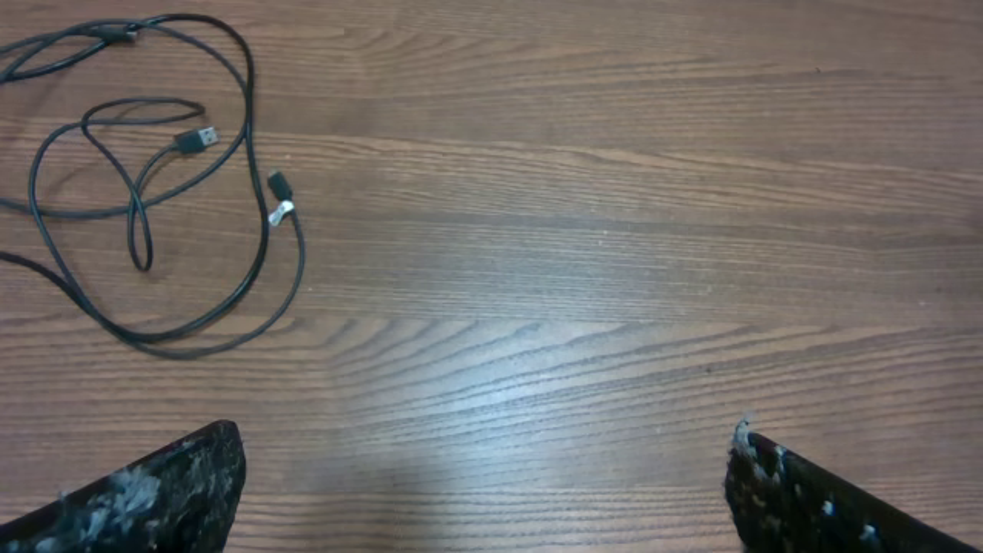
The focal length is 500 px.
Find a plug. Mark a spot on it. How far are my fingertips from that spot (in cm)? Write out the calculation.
Where the fingertips would meet: at (487, 453), depth ≈ 9.5 cm
Plug: at (194, 140), depth ≈ 39.8 cm
Forward = object depth − fingertip depth = 39.8 − 9.5 = 30.3 cm
Right of the fingertips ≈ -23.9 cm
Down from the fingertips ≈ -14.4 cm
Distance = √(forward² + right² + down²) = √(30.3² + (-23.9)² + (-14.4)²) = 41.2 cm
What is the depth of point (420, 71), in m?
0.460
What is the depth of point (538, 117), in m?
0.457
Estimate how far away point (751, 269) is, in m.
0.427
